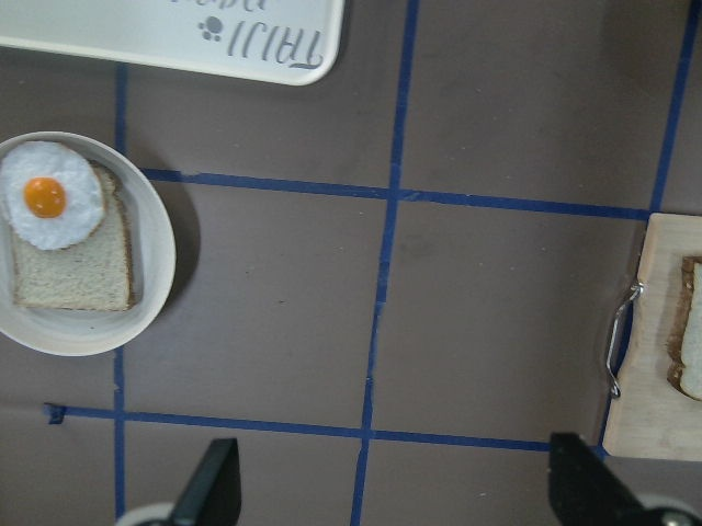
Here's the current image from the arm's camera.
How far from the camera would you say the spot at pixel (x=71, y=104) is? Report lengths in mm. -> 445 mm
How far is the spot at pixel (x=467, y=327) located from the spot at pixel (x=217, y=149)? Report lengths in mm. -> 284 mm
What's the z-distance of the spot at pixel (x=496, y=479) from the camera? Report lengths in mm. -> 519 mm
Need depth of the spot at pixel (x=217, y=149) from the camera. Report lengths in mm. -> 452 mm
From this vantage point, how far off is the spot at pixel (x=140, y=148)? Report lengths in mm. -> 452 mm
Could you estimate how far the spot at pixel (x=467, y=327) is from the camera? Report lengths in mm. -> 485 mm
